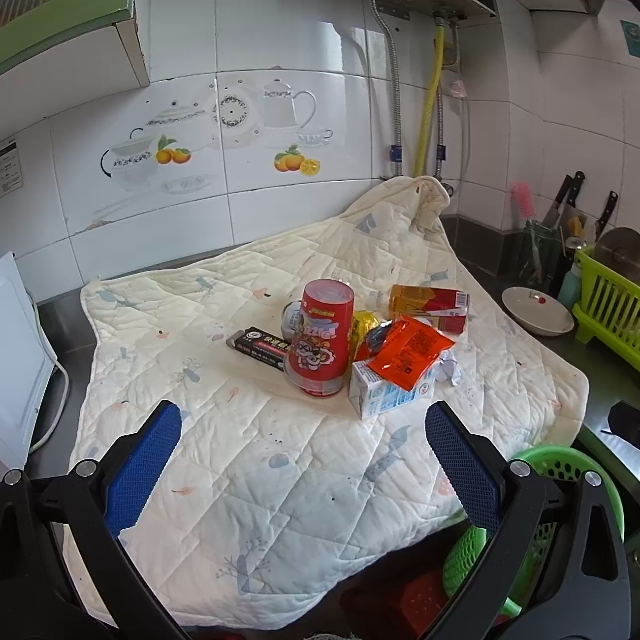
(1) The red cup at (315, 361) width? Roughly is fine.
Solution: The breadth of the red cup at (315, 361) is about 6 cm.
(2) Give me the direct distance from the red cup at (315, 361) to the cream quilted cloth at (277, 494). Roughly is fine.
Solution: The straight-line distance between the red cup at (315, 361) and the cream quilted cloth at (277, 494) is 16 cm.
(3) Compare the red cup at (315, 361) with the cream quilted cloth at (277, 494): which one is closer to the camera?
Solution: Between the red cup at (315, 361) and the cream quilted cloth at (277, 494), the one closer to the camera is the cream quilted cloth.
